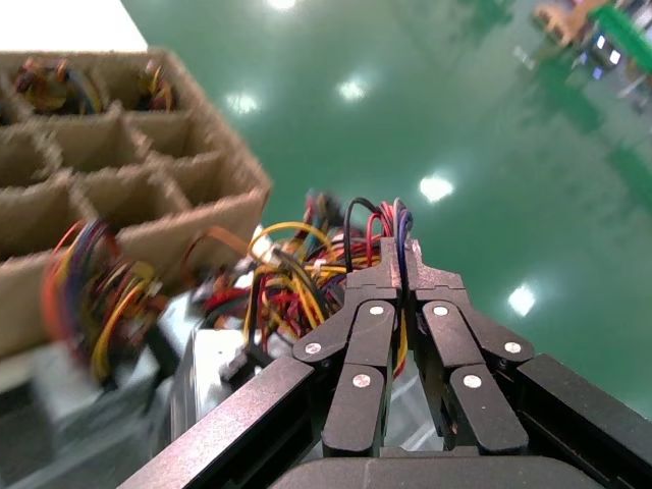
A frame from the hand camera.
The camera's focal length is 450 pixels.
Q: How far is pixel 58,360 located from pixel 164,119?
(A) 62.2 cm
(B) 30.8 cm
A: B
Q: Depth check: is pixel 58,360 in front of pixel 47,177 from the camera's point of view?
(A) Yes
(B) No
A: A
Q: How far away from the viewer does pixel 164,119 sit?
(A) 33.3 cm
(B) 58.3 cm
A: B
Q: Please estimate how far pixel 385,319 lies from pixel 47,177.
(A) 80.5 cm
(B) 129.2 cm
(C) 50.2 cm
(D) 31.3 cm
A: C
Q: Distance from camera to pixel 385,319: does it exceed 7 cm?
(A) Yes
(B) No
A: A
Q: Tell me the distance between pixel 395,290 and pixel 160,342.
(A) 63.4 cm
(B) 37.5 cm
A: B
Q: quick q: pixel 370,62 farther from cam than pixel 160,342?
(A) No
(B) Yes
A: B
